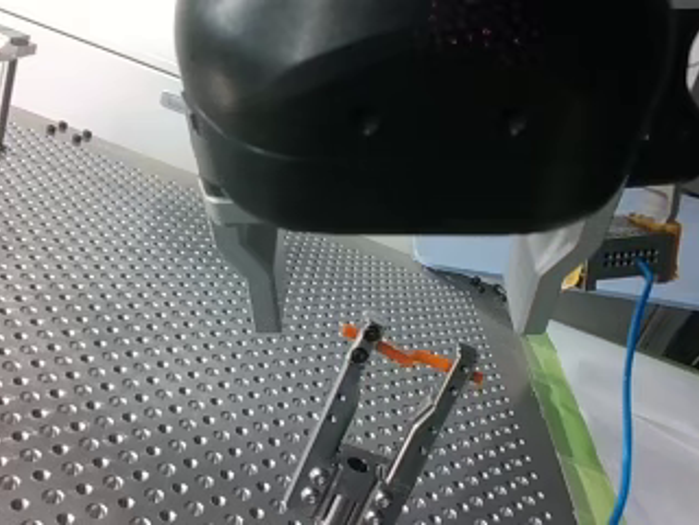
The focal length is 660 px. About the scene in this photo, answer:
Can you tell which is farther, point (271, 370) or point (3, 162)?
point (3, 162)

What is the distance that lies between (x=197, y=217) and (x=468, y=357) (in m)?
0.547

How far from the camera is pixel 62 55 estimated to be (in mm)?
1175

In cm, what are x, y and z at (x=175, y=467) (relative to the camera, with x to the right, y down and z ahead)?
(-8.9, 10.5, 33.8)

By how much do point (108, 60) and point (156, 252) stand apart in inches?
29.74

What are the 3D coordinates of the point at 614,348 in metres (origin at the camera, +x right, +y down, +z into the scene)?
(0.322, 0.105, 0.805)

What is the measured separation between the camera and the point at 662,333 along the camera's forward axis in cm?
133.7

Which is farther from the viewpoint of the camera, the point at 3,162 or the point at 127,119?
the point at 127,119

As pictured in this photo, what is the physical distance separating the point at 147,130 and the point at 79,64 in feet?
0.508

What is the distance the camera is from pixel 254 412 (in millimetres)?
405

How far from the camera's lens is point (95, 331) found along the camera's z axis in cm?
42.6

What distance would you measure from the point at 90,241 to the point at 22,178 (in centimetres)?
12.4

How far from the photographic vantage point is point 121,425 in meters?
0.352

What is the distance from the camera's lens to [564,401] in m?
0.593

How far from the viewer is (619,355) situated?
2.600 ft

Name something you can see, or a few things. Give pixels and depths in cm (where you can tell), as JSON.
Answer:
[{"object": "held connector", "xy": [630, 257], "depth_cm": 31.0}, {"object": "capped post", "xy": [5, 88], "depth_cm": 63.6}, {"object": "orange-tipped clip", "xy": [346, 388], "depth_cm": 17.4}, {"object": "blue cable", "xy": [628, 379]}]

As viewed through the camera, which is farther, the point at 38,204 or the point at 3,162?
the point at 3,162

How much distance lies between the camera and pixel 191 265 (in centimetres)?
56.8
